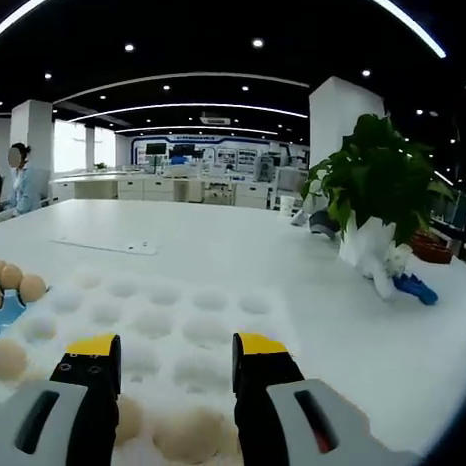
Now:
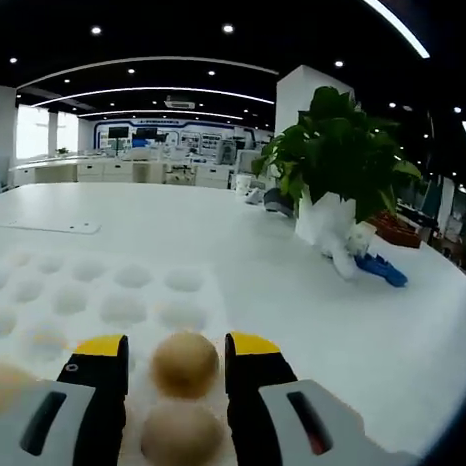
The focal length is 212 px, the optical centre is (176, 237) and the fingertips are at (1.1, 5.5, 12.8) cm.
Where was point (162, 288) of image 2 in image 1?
[238, 312]
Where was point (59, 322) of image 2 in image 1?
[145, 345]
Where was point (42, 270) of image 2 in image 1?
[114, 293]
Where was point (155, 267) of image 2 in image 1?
[227, 292]
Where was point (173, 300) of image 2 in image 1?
[248, 323]
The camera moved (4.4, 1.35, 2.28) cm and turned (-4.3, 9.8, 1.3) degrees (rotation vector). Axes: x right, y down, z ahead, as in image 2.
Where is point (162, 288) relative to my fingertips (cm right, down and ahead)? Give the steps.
Match in image 1: (238, 312)
Lens distortion: too large to triangulate
Depth by eye ≈ 20.6 cm
Right of the camera = (x − centre x) × depth / focal length = (162 − 176) × 20.6 / 212 = -1.4 cm
Down from the camera = (y − centre y) × depth / focal length = (288 − 237) × 20.6 / 212 = 5.0 cm
From the fingertips = (right, down, depth) − fingertips = (-1.4, 5.0, 20.6) − (1.1, 5.5, 12.8) = (-2.5, -0.5, 7.8) cm
Is that point where the fingertips would close? no
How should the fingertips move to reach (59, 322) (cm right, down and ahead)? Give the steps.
Match in image 1: (145, 345)
Lens distortion: too large to triangulate
Depth by eye ≈ 14.8 cm
Right of the camera ≈ -9.8 cm
Down from the camera ≈ 7.2 cm
From the fingertips = (right, down, depth) − fingertips = (-9.8, 7.2, 14.8) − (1.1, 5.5, 12.8) = (-10.9, 1.7, 2.0) cm
Is that point where the fingertips would close? no
